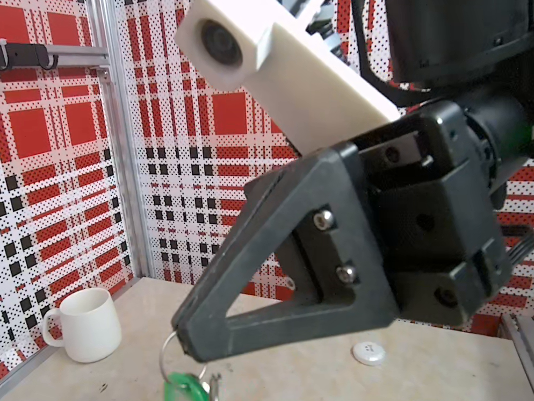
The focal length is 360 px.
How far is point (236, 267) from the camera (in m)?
0.125
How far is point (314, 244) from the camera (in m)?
0.141
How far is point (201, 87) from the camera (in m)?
0.701
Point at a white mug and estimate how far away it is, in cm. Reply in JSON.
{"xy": [88, 319], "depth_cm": 57.5}
